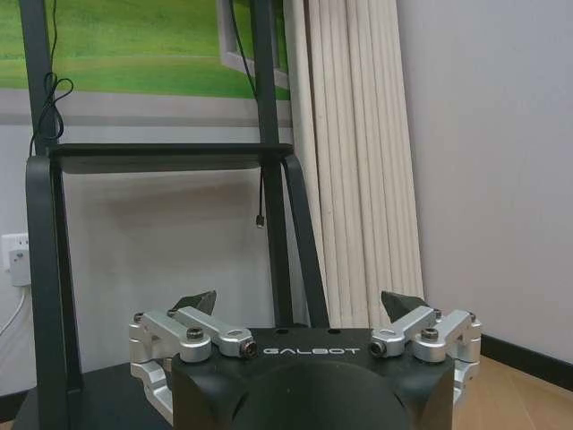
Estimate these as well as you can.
Q: The TV stand at [171, 157] and point [303, 26]: which one is nearer to the camera? Reply in plain English.
A: In the depth comparison of the TV stand at [171, 157] and point [303, 26], the closer one is the TV stand at [171, 157].
Q: Point [124, 139] or point [72, 394], farther from camera? Reply in plain English.
A: Between point [124, 139] and point [72, 394], the more distant from the lens is point [124, 139].
Q: Measure the straight-line distance from the TV stand at [171, 157] to point [234, 270]. I need it in cm. Reply in plain English.
A: Taking depth into account, the TV stand at [171, 157] and point [234, 270] are 42.7 centimetres apart.
Q: Guess how far point [27, 307] is from the lens. I need it in cm. Reply in plain English.
A: Looking through the camera, point [27, 307] is about 81.4 centimetres away.
Q: From the camera's point of view, is point [252, 67] or point [505, 376] farther away? Reply in plain English.
A: Of point [505, 376] and point [252, 67], the more remote from the camera is point [252, 67].
Q: how far away is point [234, 270] from the camera in this shot
I need it in cm. Reply in plain English.
A: Point [234, 270] is at a depth of 102.6 centimetres.
